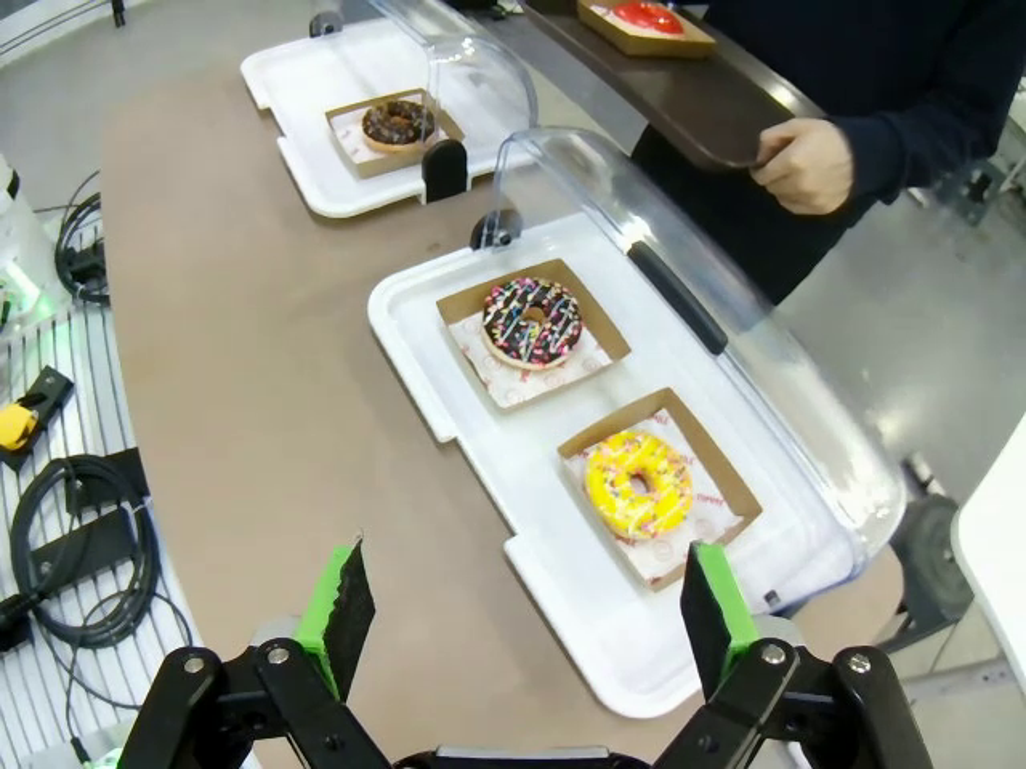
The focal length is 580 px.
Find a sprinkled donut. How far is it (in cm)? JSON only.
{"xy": [533, 324], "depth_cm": 52.6}
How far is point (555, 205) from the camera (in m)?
0.587
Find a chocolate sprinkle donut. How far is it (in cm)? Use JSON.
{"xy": [401, 120], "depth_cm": 66.7}
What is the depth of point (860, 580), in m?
0.477
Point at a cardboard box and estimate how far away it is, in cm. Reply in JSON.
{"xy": [693, 44], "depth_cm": 58.9}
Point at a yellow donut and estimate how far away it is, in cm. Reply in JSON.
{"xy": [629, 455], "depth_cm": 46.7}
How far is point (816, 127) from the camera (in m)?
0.410
